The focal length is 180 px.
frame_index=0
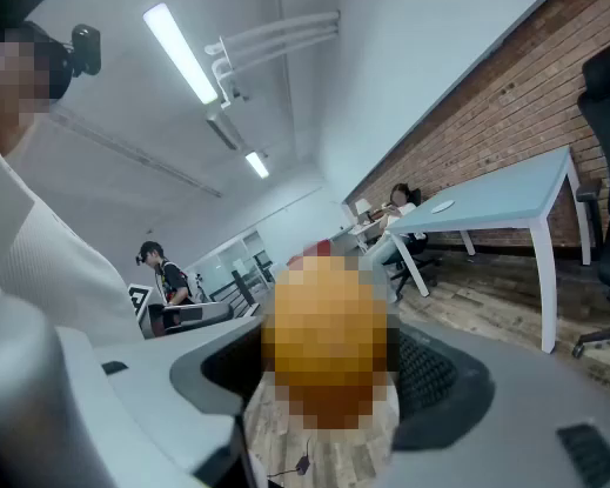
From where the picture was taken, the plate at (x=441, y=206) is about 90 centimeters away.
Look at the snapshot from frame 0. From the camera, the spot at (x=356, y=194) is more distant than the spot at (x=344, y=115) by 166 centimeters.
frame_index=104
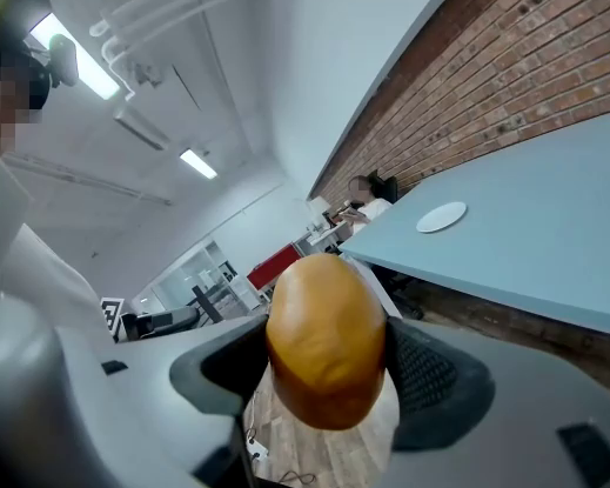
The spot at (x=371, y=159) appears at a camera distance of 141 centimeters.
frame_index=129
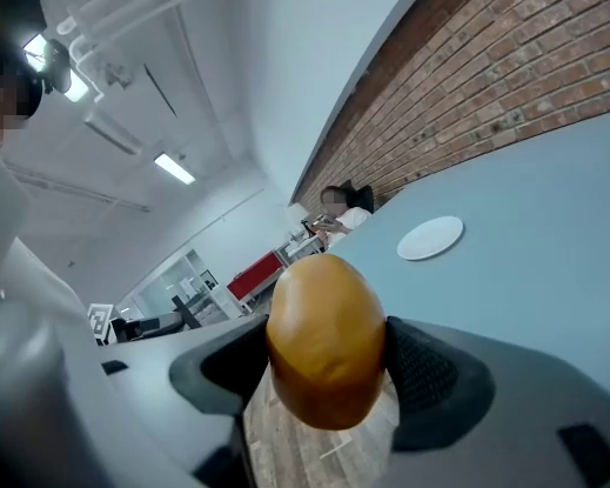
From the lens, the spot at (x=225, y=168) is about 384 centimeters away.
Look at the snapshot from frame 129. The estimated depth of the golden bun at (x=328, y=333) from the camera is 7 centimeters.
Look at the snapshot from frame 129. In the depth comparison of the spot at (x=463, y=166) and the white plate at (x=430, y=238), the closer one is the white plate at (x=430, y=238).
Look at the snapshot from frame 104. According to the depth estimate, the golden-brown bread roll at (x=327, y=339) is 8 centimeters from the camera.
